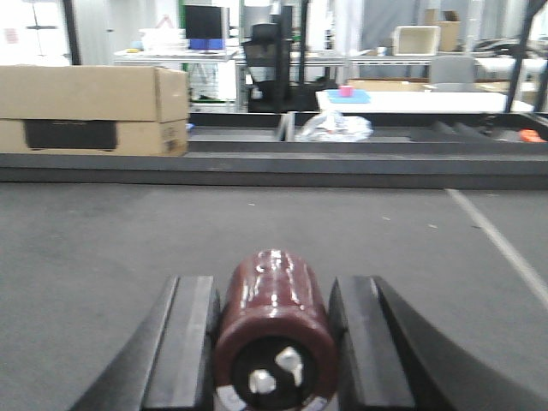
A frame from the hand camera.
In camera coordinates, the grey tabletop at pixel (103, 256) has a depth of 77 centimeters.
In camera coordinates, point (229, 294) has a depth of 11 centimeters.
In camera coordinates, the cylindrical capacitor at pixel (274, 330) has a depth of 9 centimeters.
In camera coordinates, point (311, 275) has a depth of 12 centimeters.
